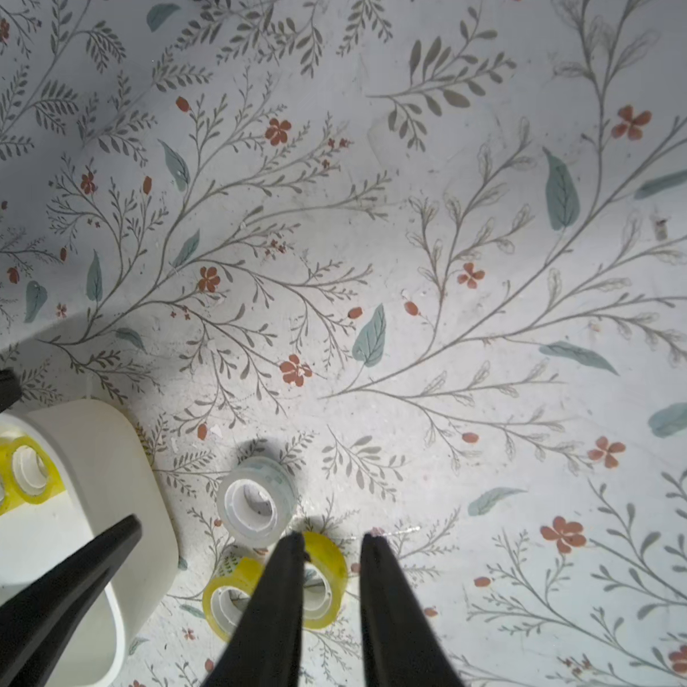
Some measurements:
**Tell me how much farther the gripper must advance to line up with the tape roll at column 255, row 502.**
The tape roll at column 255, row 502 is 4.6 inches ahead.

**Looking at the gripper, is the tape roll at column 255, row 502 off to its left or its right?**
Left, as far as I can tell.

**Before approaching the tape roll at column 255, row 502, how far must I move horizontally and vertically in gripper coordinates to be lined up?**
Go 2.1 inches left and 4.5 inches down.

